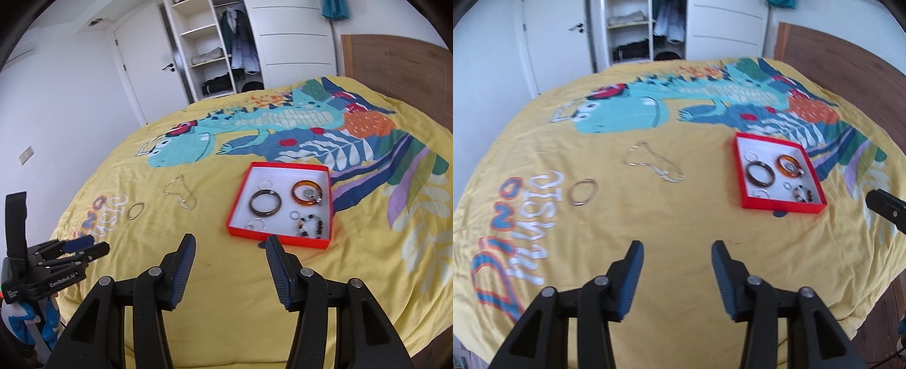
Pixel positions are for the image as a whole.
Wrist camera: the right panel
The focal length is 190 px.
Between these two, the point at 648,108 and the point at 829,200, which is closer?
the point at 829,200

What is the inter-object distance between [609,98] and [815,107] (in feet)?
2.833

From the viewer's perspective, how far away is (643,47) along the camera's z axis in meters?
1.293

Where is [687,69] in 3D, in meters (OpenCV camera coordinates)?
(0.048, -0.678, 0.954)

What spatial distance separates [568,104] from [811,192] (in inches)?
37.12

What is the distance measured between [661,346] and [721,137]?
1.567 feet

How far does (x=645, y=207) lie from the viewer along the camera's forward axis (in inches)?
13.53

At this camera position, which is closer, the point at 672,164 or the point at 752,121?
the point at 672,164

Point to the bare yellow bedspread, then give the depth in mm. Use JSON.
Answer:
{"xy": [680, 222], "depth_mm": 325}

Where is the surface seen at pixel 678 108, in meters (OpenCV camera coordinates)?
(-0.004, -0.259, 0.598)

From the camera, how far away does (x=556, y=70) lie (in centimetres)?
145.6

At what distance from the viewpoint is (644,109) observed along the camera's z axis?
59.4 centimetres

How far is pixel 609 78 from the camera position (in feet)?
2.806

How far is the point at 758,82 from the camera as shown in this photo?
844 mm

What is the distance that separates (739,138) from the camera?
455 mm

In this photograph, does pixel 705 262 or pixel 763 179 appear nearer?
pixel 705 262

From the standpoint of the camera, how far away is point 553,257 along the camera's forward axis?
0.843ft

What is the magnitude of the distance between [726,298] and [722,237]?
239mm
